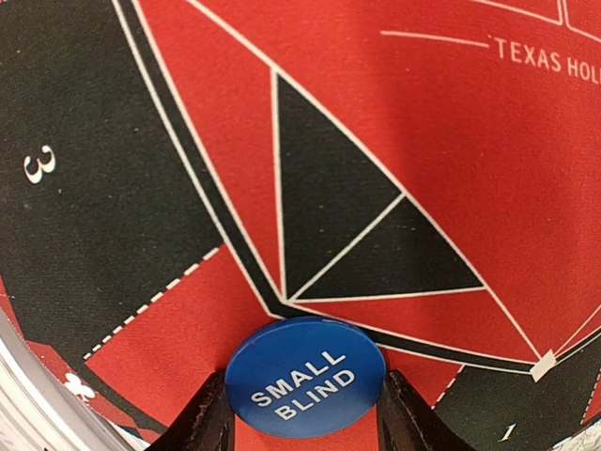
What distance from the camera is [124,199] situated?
7.5cm

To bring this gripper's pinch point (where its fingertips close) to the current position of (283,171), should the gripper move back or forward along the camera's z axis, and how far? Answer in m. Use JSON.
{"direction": "back", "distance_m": 0.020}

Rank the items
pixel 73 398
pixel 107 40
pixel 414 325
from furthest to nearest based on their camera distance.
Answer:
pixel 73 398 > pixel 414 325 > pixel 107 40

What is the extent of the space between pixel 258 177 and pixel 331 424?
79 millimetres

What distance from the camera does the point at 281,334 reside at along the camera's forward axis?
0.082 meters

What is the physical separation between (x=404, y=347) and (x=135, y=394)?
9.7 cm

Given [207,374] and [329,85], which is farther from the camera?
[207,374]

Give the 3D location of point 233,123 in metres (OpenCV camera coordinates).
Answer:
(-0.016, -0.023, 0.070)

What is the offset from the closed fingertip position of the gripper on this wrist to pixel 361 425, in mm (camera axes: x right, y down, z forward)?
(20, 22, 7)

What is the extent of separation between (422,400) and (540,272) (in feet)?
0.183

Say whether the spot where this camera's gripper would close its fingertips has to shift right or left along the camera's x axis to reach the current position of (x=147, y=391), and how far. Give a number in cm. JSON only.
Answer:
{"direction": "left", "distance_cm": 5.7}

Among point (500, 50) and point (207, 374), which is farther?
point (207, 374)

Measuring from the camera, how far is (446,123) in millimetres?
69

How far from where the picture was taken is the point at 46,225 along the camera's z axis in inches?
3.03

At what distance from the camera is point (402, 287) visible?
83 millimetres

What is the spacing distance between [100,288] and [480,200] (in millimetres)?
112

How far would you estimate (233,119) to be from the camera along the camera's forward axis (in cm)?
6.9

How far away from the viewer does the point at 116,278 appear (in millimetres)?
82

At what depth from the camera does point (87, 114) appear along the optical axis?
0.222 feet

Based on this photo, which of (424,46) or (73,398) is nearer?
(424,46)

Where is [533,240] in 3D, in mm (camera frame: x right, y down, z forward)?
(69, 5, 79)

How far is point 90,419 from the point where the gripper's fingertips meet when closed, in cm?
12.8

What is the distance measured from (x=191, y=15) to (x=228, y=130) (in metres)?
0.030

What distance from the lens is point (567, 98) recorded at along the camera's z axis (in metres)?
0.065

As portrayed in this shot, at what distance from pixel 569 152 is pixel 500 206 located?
0.101 ft

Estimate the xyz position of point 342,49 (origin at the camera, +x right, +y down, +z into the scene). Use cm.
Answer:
(0.9, -3.9, 6.4)

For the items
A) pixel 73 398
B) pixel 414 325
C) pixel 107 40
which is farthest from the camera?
pixel 73 398
